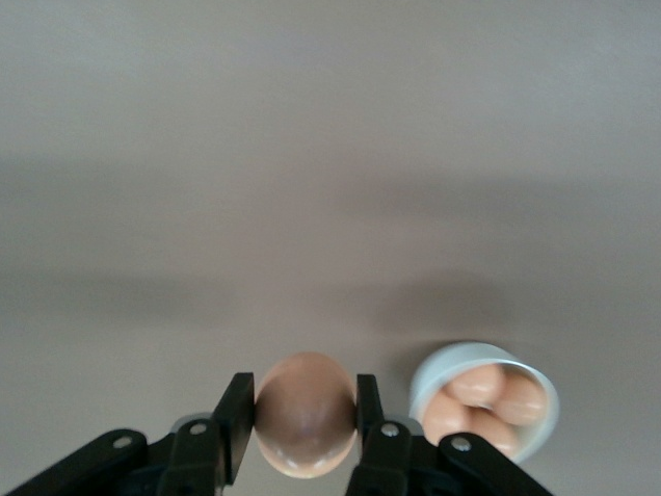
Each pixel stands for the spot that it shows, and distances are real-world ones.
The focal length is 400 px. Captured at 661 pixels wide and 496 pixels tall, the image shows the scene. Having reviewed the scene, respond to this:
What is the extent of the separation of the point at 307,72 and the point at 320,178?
2.91 inches

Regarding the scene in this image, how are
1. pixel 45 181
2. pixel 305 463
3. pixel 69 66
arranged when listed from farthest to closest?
pixel 45 181
pixel 69 66
pixel 305 463

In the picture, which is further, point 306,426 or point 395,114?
point 395,114

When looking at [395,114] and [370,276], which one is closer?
[395,114]

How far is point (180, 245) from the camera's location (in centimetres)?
31.6

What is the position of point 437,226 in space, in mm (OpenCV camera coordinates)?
(84, -17, 318)

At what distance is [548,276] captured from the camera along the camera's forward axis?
1.100 ft

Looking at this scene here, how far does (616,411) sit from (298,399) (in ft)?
1.278

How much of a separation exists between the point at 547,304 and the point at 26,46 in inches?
17.18

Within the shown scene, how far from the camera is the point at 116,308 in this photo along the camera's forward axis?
0.332 metres

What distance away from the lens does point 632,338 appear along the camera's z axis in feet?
1.176

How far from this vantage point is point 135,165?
0.967 ft

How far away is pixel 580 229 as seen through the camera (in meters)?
0.322

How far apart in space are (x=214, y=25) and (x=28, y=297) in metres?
0.261

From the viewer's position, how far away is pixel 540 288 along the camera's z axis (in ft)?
1.112

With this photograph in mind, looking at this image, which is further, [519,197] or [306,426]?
[519,197]

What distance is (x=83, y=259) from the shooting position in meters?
0.317

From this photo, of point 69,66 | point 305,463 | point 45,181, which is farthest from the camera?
point 45,181

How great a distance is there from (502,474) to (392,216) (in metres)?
0.233

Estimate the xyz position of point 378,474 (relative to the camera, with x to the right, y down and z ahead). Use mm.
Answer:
(11, 52, 91)

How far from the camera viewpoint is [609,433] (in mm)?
394

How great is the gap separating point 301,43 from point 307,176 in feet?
0.296

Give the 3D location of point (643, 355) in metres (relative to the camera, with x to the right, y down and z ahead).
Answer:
(0.289, 0.099, 0.365)
